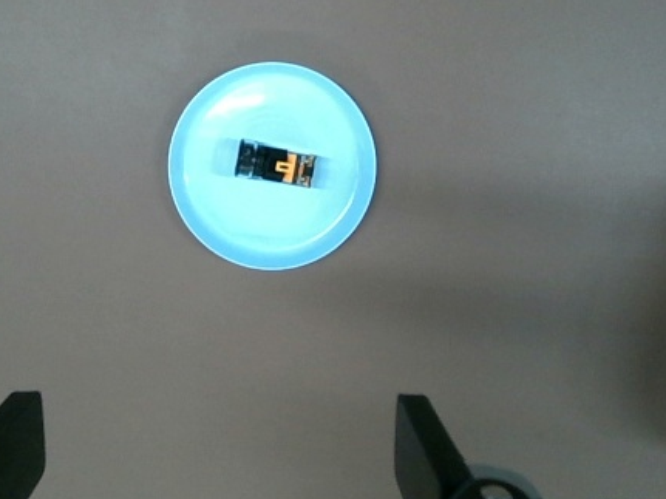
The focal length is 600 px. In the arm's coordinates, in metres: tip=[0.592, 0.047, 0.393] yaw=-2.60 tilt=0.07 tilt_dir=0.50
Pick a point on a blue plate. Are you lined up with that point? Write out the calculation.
Blue plate: at (260, 224)
Spot straight below the gripper: (275, 231)
Gap right in the picture: about -0.014 m
Gap up in the picture: about 0.007 m
Picture right, in the arm's axes = (cos(yaw), sin(yaw)) = (cos(-2.60), sin(-2.60)) = (-0.857, -0.516)
Picture up, in the arm's axes = (-sin(yaw), cos(yaw)) = (0.516, -0.857)
Move = gap right * picture right + gap up * picture up = -0.014 * (-0.857, -0.516) + 0.007 * (0.516, -0.857) = (0.016, 0.001) m
Target = tip + move = (0.592, 0.047) + (0.016, 0.001) = (0.608, 0.048) m
Length of the move = sqrt(0.016^2 + 0.001^2) = 0.016 m
Lined up (within 0.02 m)? 0.016 < 0.02, so yes
